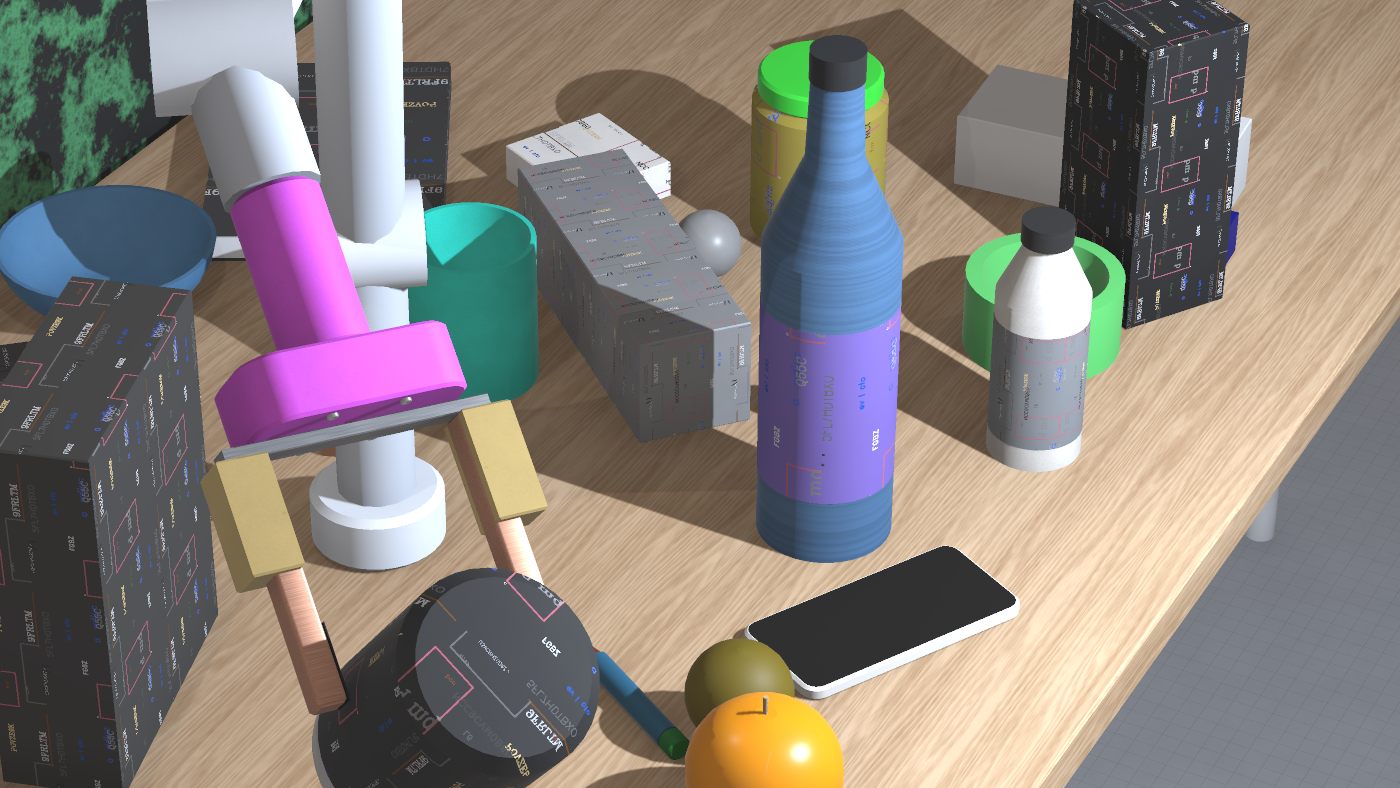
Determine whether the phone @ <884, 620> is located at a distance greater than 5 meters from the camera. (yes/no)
No

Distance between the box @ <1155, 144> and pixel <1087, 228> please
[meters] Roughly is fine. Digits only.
0.1

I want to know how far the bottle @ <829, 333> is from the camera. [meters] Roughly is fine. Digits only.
2.0

